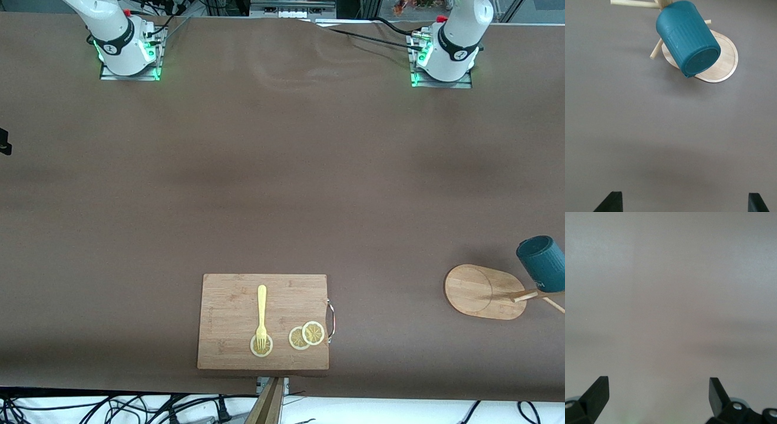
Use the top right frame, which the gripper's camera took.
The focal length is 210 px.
- How far must I push the gripper forward so the fingertips line up with the cup at (687, 39)?
1: 18 centimetres 2: 5 centimetres 3: 9 centimetres 4: 34 centimetres
- 1
- Along the gripper's own up/down axis, how far is the cup at (687, 39) from the gripper's pointing line?
1: up 16 centimetres 2: down 16 centimetres
- 1
